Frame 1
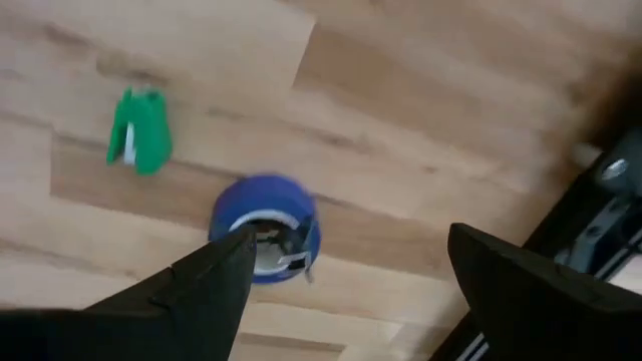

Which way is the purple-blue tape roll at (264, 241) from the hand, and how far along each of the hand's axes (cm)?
Move the gripper 4.4 centimetres left, 3.3 centimetres down and 5.1 centimetres forward.
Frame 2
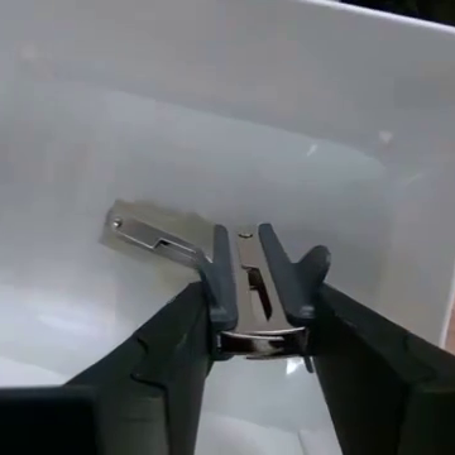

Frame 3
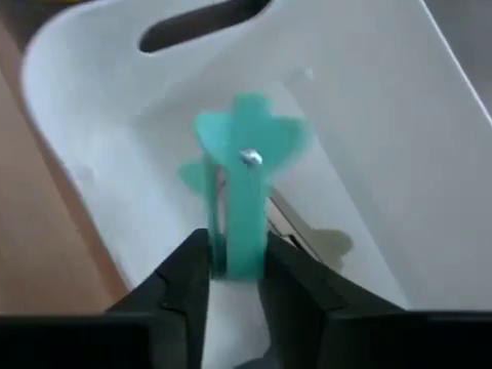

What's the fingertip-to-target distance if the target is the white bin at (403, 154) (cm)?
The gap is 9.0 centimetres.
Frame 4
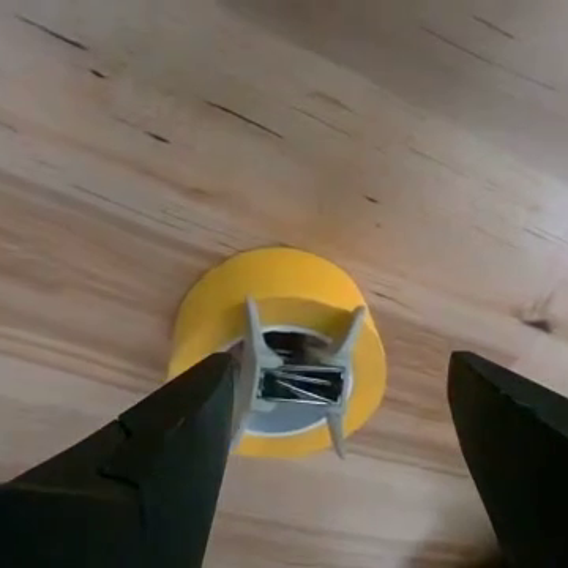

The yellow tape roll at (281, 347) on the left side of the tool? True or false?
true
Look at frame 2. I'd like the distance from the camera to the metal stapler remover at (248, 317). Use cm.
9.8 centimetres.
